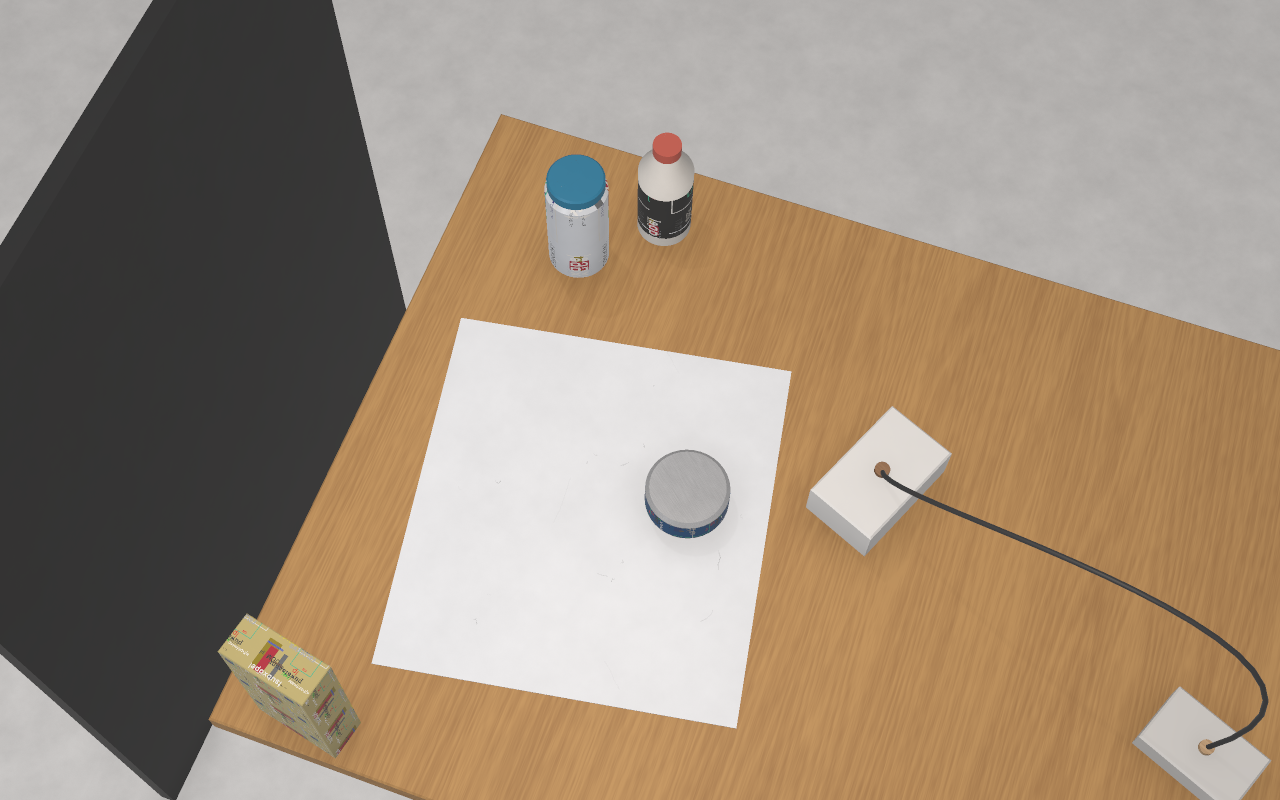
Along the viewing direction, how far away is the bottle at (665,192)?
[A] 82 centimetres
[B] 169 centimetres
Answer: [B] 169 centimetres
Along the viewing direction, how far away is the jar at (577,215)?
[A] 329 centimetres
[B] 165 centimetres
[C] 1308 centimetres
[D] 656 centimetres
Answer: [B] 165 centimetres
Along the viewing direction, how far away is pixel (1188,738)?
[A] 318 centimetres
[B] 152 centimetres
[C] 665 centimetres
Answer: [B] 152 centimetres
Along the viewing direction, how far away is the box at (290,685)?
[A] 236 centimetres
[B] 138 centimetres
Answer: [B] 138 centimetres
